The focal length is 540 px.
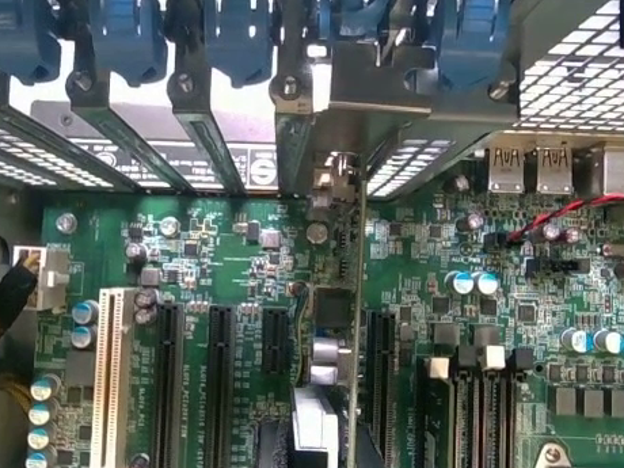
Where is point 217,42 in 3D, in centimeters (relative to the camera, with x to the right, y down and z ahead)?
(-1.6, -3.3, 9.1)

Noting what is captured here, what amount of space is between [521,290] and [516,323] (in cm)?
1.3

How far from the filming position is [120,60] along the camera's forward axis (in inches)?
3.68

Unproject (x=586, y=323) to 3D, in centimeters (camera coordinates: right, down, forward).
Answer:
(10.8, 3.5, 21.7)

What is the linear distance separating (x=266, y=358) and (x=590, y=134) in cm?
13.9

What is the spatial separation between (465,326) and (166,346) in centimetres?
11.7

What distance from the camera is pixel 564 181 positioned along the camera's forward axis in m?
0.20

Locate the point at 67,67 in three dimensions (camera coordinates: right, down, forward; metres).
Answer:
(-0.049, -0.033, 0.103)

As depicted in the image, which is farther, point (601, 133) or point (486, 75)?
point (601, 133)

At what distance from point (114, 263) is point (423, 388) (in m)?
0.13

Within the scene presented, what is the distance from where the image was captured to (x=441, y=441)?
187 mm

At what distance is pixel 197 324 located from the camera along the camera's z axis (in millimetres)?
209

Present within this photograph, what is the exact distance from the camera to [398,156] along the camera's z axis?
0.13 m

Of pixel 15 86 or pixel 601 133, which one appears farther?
pixel 601 133

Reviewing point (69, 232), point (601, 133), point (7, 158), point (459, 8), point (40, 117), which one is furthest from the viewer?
point (69, 232)

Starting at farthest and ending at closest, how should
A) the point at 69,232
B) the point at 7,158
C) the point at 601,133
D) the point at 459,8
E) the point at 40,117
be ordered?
the point at 69,232
the point at 601,133
the point at 7,158
the point at 40,117
the point at 459,8

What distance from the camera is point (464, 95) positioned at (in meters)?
0.11

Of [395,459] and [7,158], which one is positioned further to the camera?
[395,459]

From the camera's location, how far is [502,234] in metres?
0.21

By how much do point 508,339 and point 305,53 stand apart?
0.511 ft

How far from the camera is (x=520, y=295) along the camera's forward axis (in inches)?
8.52

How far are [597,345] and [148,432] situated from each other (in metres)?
0.18

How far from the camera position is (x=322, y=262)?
21.3 cm
